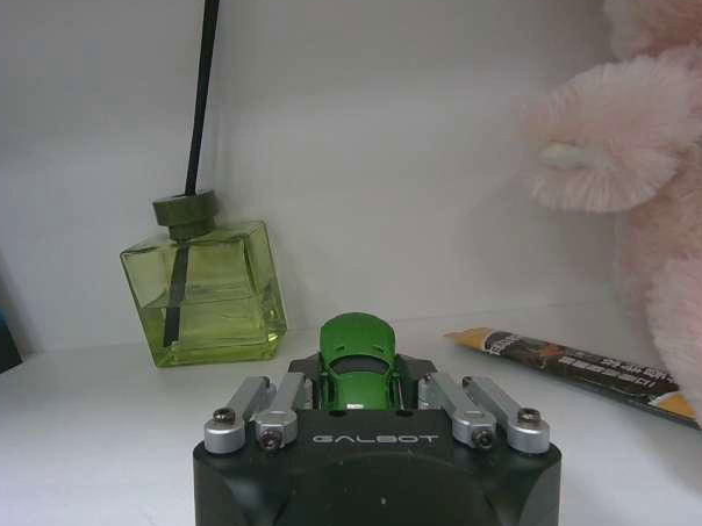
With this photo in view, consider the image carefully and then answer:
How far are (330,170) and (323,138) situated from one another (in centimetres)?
2.1

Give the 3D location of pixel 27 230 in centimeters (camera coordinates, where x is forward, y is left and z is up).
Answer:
(33.0, 24.2, 2.4)

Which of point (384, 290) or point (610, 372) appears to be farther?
point (384, 290)

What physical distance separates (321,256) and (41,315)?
0.234m

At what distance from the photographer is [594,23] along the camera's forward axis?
0.855 feet

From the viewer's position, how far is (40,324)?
1.165ft

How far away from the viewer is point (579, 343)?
0.865ft

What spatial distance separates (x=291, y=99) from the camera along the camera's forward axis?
0.946 ft

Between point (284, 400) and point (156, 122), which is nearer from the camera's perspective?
point (284, 400)

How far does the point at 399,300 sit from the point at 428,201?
0.072 meters

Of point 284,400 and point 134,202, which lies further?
point 134,202

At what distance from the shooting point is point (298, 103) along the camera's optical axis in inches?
11.37

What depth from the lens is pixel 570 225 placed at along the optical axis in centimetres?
29.5

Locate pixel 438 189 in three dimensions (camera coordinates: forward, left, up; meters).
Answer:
(0.298, -0.057, 0.048)

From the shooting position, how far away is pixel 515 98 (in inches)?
10.90

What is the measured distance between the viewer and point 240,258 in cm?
27.5

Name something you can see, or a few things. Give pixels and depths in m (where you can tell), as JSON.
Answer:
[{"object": "small green toy car", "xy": [357, 355]}, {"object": "green scent bottle", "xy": [205, 289], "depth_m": 0.284}, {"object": "wrapped stick packet", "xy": [580, 370], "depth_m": 0.227}, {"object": "pink plush bear", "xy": [657, 193]}]

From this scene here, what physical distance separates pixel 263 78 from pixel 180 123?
6.4cm
